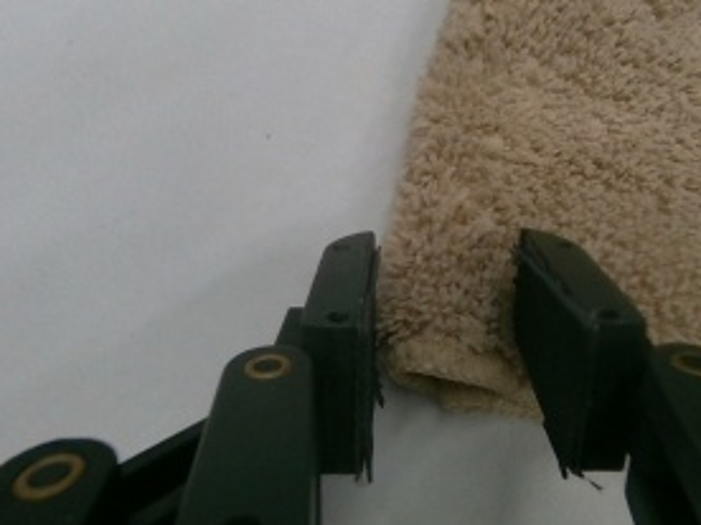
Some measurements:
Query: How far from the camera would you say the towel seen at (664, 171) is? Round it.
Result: about 12 centimetres
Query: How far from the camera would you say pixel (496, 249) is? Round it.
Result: about 10 centimetres
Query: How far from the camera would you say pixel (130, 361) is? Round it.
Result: about 11 centimetres
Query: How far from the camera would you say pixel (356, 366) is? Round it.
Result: about 7 centimetres
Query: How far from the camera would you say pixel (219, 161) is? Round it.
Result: about 13 centimetres
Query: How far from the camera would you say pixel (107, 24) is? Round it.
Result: about 14 centimetres
